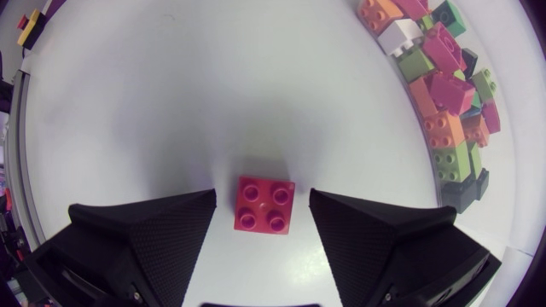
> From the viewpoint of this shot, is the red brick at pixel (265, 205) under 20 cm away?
Yes
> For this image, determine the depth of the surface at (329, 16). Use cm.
Roughly 14 cm from the viewpoint.
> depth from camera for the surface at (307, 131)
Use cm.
13 cm, roughly.
